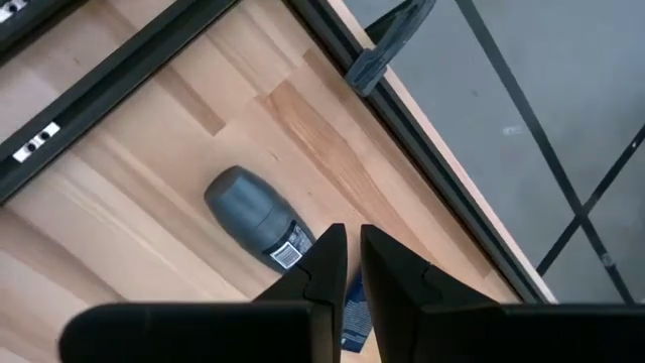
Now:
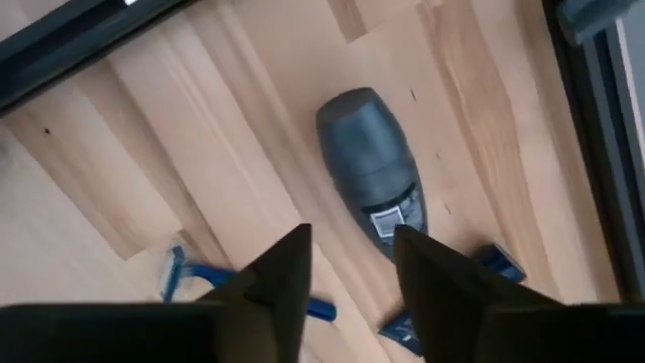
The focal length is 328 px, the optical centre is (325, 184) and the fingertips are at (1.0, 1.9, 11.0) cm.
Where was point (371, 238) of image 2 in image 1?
[278, 271]
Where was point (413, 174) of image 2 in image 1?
[291, 213]
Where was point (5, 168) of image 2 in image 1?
out of view
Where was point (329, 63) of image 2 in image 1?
[203, 154]
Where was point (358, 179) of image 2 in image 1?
[252, 232]
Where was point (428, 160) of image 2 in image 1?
[303, 198]
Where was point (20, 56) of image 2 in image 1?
out of view
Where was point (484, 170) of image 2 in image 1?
[348, 193]
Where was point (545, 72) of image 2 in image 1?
[360, 114]
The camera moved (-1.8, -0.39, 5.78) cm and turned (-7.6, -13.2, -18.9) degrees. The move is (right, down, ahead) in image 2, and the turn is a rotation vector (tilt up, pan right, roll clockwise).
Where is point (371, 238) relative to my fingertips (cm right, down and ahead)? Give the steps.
Same point in image 1: (278, 271)
Lens distortion: small
Corrected for the turn = (278, 271) rotated by (7.6, 13.2, 18.9) degrees = (335, 219)
Parallax in x = 335 - 371 = -36 px
Pixels from centre = 335 - 325 = 10 px
Depth = (focal length * move right - pixels from centre * move ahead) / parallax = (328 * (-1.8) - 10 * 5.78) / (-36) = (-590.4 - 57.8) / (-36) = -648.2 / (-36) = 18.0 cm
Right of the camera = (x - centre x) * depth / focal length = (371 - 325) * 18.0 / 328 = 2.5 cm
Down from the camera = (y - centre y) * depth / focal length = (238 - 184) * 18.0 / 328 = 3.0 cm
Offset = (right, down, depth) - fingertips = (2.5, 3.0, 18.0) - (1.0, 1.9, 11.0) = (1.5, 1.1, 7.0) cm
Is that point where the fingertips would close? no
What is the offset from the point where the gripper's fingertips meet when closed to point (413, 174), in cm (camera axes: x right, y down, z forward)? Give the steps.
Same point in image 1: (291, 213)
Lens distortion: small
Corrected for the turn = (291, 213) rotated by (7.6, 13.2, 18.9) degrees = (365, 170)
Parallax in x = 365 - 413 = -48 px
Pixels from centre = 365 - 325 = 40 px
Depth = (focal length * move right - pixels from centre * move ahead) / parallax = (328 * (-1.8) - 40 * 5.78) / (-48) = (-590.4 - 231.2) / (-48) = -821.6 / (-48) = 17.1 cm
Right of the camera = (x - centre x) * depth / focal length = (413 - 325) * 17.1 / 328 = 4.6 cm
Down from the camera = (y - centre y) * depth / focal length = (174 - 184) * 17.1 / 328 = -0.5 cm
Offset = (right, down, depth) - fingertips = (4.6, -0.5, 17.1) - (1.0, 1.9, 11.0) = (3.6, -2.4, 6.1) cm
Is that point where the fingertips would close? no
